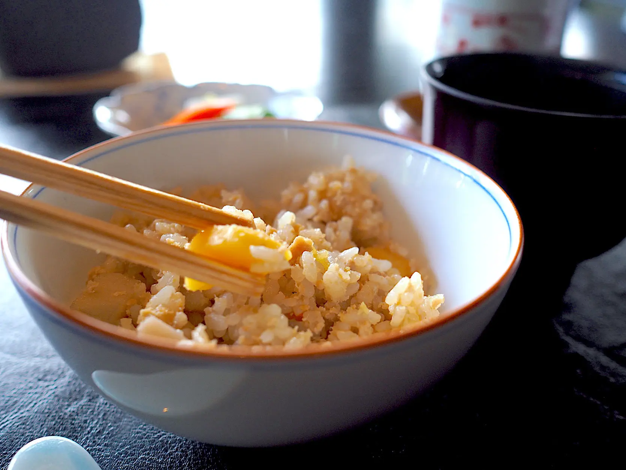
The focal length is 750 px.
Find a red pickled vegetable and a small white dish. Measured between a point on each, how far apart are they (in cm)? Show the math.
Red pickled vegetable: pixel (201, 113), depth ≈ 29.7 cm
Small white dish: pixel (178, 96), depth ≈ 32.2 cm
Gap in the image plane ≈ 1.8 cm
Depth gap = 32.2 − 29.7 = 2.5 cm
Straight-line distance = √(gap in the image plane² + depth gap²) = √(1.8² + 2.5²) = 3.1 cm
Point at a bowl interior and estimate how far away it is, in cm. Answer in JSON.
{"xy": [286, 154], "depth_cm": 20.3}
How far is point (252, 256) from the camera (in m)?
0.155
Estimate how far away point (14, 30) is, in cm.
34.1
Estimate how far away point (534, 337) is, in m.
0.191
